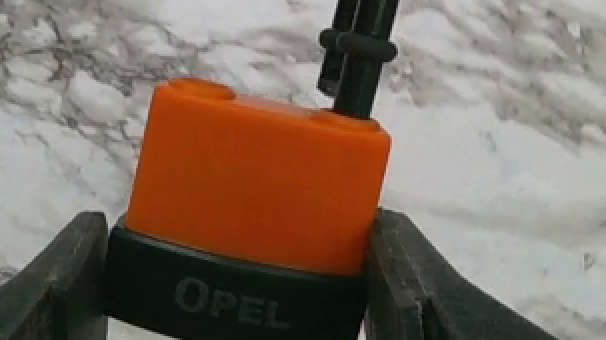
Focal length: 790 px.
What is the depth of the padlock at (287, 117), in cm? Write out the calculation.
True size ≈ 3.9 cm
Opposite edges: (154, 96), (387, 133)
Apparent size = √((387 - 154)² + (133 - 96)²) = 236 px
Depth = focal length · true size / apparent size = 790 · 3.9 / 236 = 13.1 cm
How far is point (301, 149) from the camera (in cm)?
13.1
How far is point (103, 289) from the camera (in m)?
0.127
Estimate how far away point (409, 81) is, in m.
0.441
